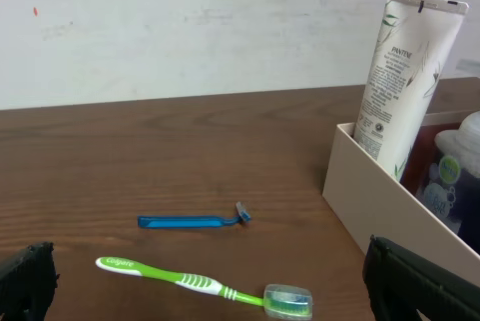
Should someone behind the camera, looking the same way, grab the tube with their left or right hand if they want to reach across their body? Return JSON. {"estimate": "left"}
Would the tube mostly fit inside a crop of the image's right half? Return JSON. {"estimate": "yes"}
